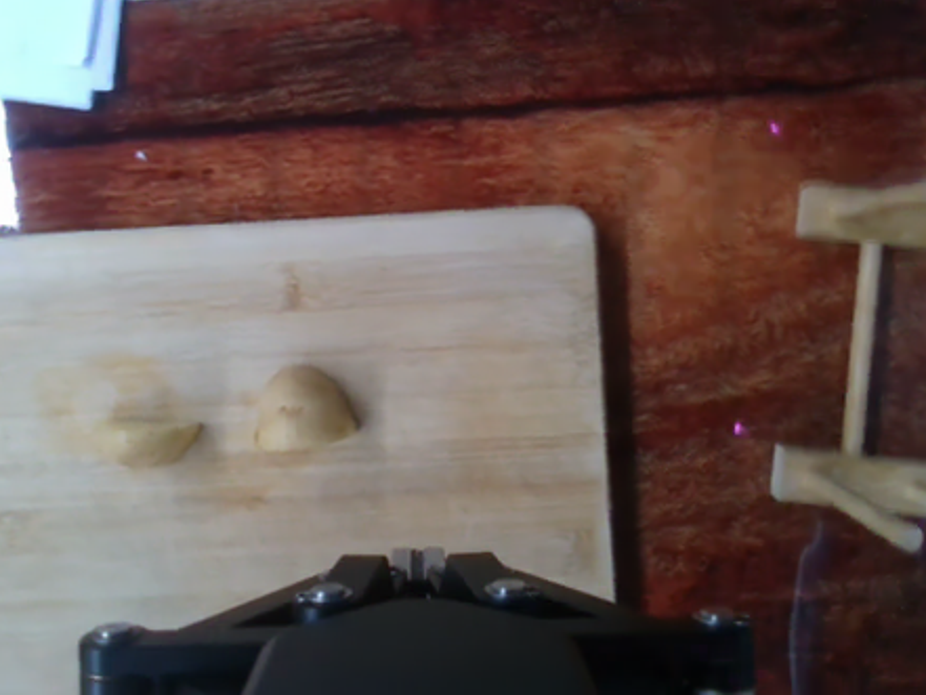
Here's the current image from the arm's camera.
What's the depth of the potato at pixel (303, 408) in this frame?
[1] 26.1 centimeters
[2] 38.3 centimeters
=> [2]
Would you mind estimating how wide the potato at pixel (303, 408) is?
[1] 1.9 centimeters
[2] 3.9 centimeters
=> [2]
